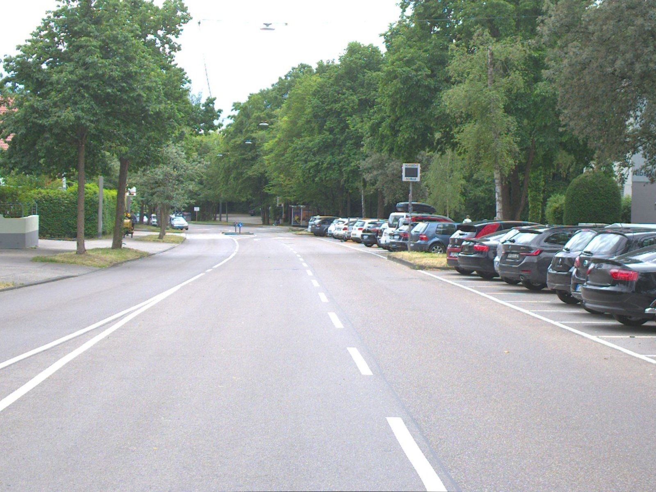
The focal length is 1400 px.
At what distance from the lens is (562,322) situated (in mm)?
21899

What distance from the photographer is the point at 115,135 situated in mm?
47108

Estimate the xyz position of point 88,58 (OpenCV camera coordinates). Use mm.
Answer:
(-7460, -5822, 43763)

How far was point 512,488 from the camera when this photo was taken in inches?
323

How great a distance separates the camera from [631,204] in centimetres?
7049

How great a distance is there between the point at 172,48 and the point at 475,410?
44.0m

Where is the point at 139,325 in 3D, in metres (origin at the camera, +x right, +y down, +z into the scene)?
(-2.68, 1.12, 19.96)

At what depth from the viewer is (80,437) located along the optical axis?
9958mm

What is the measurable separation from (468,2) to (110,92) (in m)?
18.5

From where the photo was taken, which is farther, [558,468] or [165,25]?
[165,25]

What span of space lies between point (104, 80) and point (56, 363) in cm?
2946

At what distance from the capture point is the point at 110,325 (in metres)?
20.0

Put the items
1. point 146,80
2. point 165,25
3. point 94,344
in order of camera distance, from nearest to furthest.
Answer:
point 94,344 → point 146,80 → point 165,25

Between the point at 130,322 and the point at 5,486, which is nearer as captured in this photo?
the point at 5,486

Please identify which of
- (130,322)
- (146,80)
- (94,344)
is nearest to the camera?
(94,344)

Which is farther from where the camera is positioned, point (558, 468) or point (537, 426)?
point (537, 426)

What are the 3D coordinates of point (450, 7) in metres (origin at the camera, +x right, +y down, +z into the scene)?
(5.00, -9.70, 57.41)

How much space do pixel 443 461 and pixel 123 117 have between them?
125ft

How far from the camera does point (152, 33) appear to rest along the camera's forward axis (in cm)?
4596

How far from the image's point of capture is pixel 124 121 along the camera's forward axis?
46.2 m

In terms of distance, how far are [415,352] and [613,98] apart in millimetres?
16430

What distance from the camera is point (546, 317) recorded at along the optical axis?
2278 centimetres

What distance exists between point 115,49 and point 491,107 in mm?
12667
